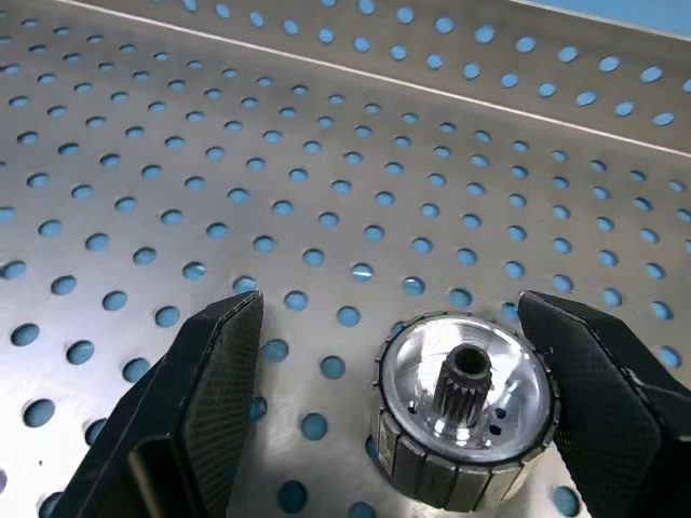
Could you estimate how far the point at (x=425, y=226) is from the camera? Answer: 13.9 cm.
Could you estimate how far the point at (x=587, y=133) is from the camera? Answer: 17.4 cm.
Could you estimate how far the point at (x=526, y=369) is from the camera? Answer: 8.1 cm.
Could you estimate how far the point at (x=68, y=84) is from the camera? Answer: 16.3 cm.
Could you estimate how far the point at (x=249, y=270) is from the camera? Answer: 12.4 cm.
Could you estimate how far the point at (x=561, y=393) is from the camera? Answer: 8.4 cm.
